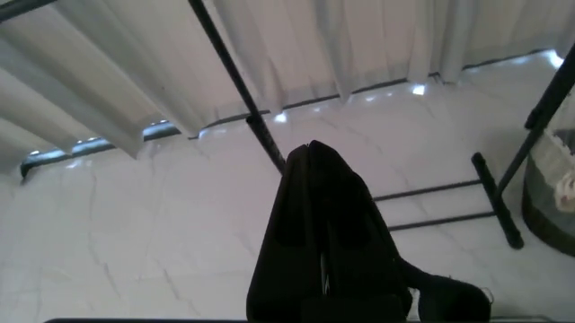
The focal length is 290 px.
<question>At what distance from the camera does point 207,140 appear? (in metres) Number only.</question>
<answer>1.79</answer>
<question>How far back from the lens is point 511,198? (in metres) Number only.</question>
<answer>1.12</answer>
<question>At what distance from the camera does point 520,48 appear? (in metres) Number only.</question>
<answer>1.41</answer>
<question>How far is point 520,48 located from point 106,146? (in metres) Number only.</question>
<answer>2.50</answer>
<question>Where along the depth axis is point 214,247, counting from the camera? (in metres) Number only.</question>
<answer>1.40</answer>
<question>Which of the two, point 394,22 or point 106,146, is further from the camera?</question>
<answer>point 106,146</answer>
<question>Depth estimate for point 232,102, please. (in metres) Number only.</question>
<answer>1.74</answer>
